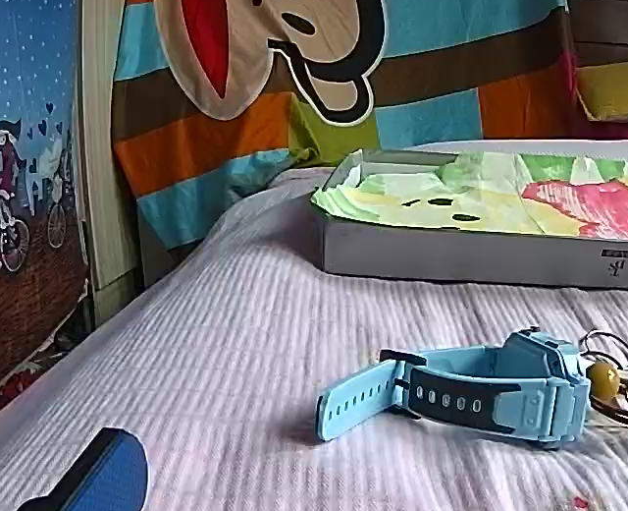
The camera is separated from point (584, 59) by 167.9 cm.
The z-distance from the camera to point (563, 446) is 20.0 cm.
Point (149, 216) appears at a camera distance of 153.6 cm.
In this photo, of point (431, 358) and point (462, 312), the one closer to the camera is point (431, 358).
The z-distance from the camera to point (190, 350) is 26.4 cm.
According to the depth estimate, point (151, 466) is 18.6 cm from the camera.
